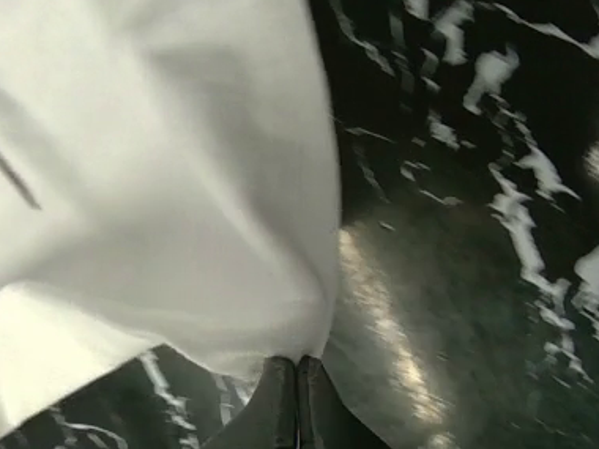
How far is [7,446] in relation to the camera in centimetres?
36.7

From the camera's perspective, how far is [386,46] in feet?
0.741

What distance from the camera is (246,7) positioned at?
226 mm

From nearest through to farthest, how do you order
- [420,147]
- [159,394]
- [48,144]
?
[420,147] < [48,144] < [159,394]

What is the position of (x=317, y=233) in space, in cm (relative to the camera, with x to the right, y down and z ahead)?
(0.7, 0.4, 22.9)

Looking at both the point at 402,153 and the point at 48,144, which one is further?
the point at 48,144

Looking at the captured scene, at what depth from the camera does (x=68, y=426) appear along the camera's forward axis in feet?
1.130

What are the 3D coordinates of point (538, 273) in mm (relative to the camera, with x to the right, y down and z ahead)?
(88, 18, 226)

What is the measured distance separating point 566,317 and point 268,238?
11.5 centimetres

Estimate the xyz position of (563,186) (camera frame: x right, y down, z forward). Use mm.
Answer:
(92, -13, 216)

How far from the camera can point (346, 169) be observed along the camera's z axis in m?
0.243

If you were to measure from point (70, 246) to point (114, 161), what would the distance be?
0.142ft

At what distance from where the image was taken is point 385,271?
248mm

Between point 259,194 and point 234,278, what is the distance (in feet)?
0.106

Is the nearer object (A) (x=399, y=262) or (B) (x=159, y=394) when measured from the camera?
(A) (x=399, y=262)

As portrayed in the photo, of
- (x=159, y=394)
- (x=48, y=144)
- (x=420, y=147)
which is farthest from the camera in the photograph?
(x=159, y=394)

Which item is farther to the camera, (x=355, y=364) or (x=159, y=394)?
(x=159, y=394)

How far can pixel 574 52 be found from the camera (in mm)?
205

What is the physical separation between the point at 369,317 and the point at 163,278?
0.086 metres

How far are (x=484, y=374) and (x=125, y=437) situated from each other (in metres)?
0.200

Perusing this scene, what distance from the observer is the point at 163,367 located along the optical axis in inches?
11.99

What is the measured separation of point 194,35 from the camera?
231mm

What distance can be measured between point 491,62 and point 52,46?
0.171 m
